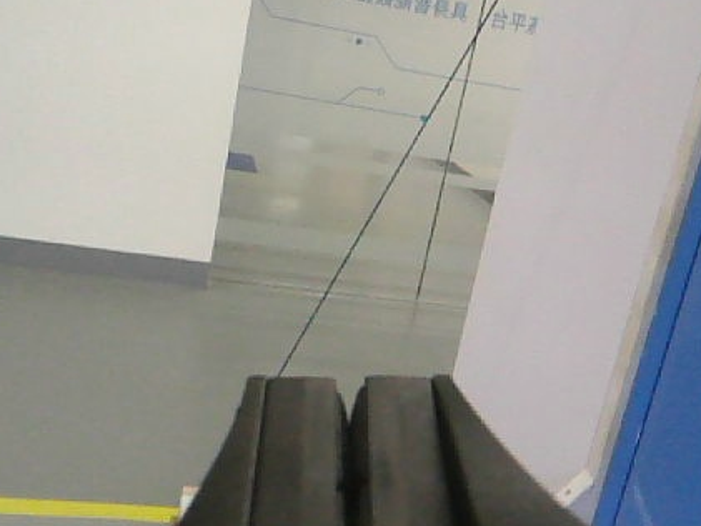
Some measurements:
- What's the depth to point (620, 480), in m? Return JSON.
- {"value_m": 1.18}
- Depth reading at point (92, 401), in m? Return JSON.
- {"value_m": 2.28}
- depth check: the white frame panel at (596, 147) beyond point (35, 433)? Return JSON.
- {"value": false}
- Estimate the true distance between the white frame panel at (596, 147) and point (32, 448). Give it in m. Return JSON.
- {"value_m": 1.51}
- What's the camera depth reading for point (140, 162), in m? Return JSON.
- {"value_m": 3.05}
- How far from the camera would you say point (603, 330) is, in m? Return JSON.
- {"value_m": 1.23}
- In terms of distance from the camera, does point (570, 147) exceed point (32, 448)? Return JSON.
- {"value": false}
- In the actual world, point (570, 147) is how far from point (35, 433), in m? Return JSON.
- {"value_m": 1.48}
